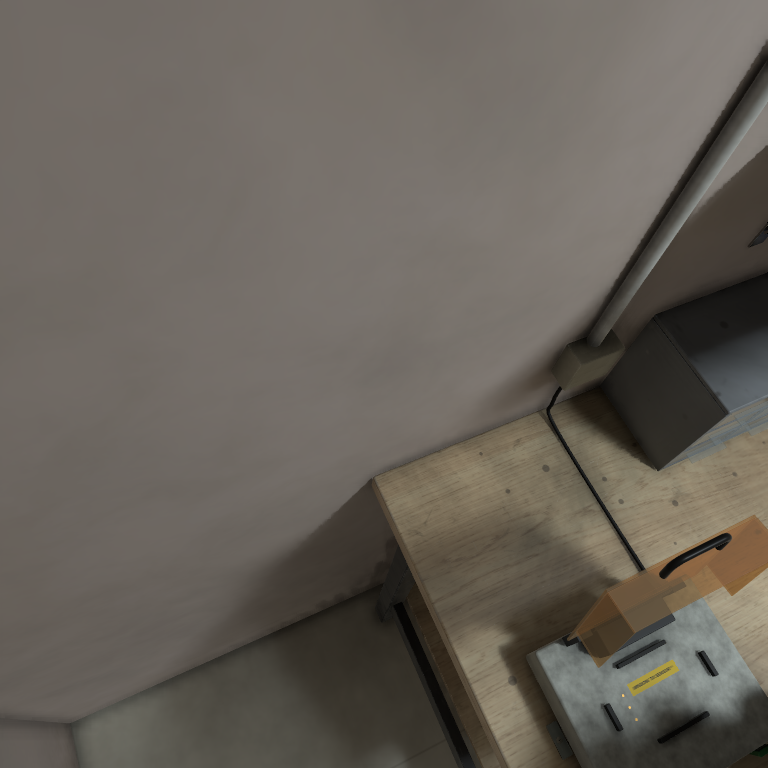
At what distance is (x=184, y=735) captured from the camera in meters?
1.54

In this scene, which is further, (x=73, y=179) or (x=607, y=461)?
(x=607, y=461)

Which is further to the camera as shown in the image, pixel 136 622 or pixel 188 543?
pixel 136 622

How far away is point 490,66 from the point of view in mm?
384

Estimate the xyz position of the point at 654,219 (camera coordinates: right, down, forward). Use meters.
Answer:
(0.266, -0.162, 0.638)

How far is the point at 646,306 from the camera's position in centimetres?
83.2

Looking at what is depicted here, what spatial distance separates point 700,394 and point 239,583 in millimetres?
792

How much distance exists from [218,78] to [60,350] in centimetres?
21.8

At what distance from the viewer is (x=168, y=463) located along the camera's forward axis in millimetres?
634

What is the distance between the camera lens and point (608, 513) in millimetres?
932

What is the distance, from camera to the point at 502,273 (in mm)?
600

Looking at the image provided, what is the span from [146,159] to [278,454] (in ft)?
1.44

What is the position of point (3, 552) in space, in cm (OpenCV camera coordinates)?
(-37.8, 16.7, 64.4)

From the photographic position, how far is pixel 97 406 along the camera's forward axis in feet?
1.65

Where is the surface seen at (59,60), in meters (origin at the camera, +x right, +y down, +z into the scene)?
(-0.139, -0.139, 0.278)

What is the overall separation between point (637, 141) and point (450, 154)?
0.18 meters

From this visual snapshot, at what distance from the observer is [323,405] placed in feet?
2.21

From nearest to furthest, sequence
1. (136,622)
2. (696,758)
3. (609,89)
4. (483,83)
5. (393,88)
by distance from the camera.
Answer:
(393,88) < (483,83) < (609,89) < (696,758) < (136,622)

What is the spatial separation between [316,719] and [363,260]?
1425 millimetres

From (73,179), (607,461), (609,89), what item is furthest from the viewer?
(607,461)

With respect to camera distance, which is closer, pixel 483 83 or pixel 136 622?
pixel 483 83

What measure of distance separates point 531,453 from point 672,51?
24.74 inches

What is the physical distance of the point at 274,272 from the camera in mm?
459
